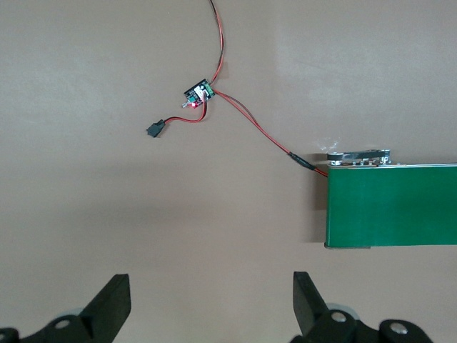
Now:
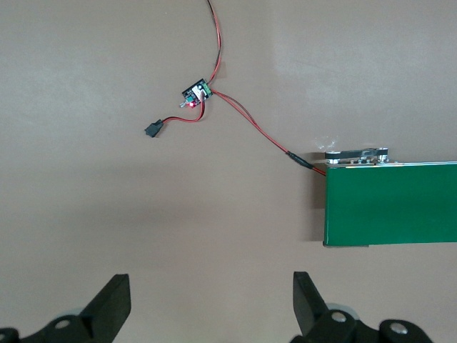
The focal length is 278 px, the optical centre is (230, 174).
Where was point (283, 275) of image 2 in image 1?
[284, 275]
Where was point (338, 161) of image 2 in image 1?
[340, 162]
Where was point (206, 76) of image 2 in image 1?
[208, 77]
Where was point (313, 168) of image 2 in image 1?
[315, 170]
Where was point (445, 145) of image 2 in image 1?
[447, 147]
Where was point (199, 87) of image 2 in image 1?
[201, 87]
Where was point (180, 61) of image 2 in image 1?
[182, 61]
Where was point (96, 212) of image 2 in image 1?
[97, 212]
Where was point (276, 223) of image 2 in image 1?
[278, 224]
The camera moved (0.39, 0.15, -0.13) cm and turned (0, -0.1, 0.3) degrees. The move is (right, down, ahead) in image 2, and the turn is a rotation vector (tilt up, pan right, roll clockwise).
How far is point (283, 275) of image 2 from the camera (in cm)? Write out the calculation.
Match in image 1: (284, 275)
Lens distortion: small
With the camera's turn undone = (284, 275) rotated by (0, 0.1, -0.3) degrees = (285, 275)
Shift in x = 285 - 283 = 2 px, too small to triangulate
Estimated depth ≈ 60.5 cm
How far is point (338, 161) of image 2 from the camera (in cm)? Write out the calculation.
Match in image 1: (340, 162)
Lens distortion: small
With the camera's turn undone = (340, 162) rotated by (0, 0.1, -0.3) degrees = (340, 161)
Shift in x = 340 - 338 = 2 px, too small to triangulate
Estimated depth ≈ 48.7 cm
